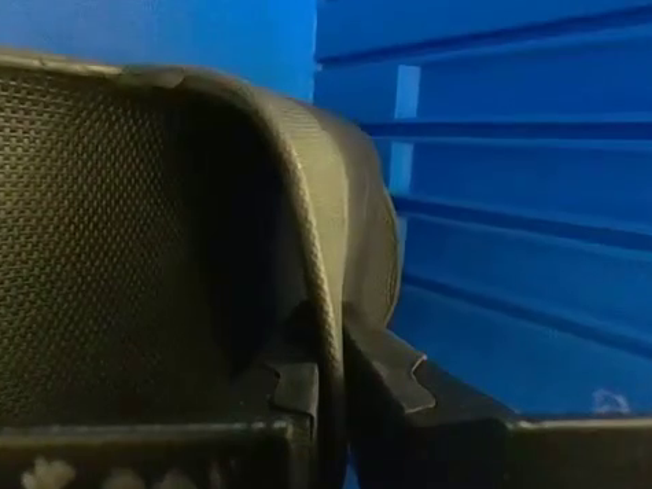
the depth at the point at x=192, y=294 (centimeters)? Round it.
14 centimeters.

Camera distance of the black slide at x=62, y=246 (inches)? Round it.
5 inches.

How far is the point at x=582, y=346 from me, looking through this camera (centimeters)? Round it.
15 centimeters.

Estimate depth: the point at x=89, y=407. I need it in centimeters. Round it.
13 centimeters.

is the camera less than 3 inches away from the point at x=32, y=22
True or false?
False.

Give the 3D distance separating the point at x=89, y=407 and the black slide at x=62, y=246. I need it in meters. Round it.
0.05 meters.

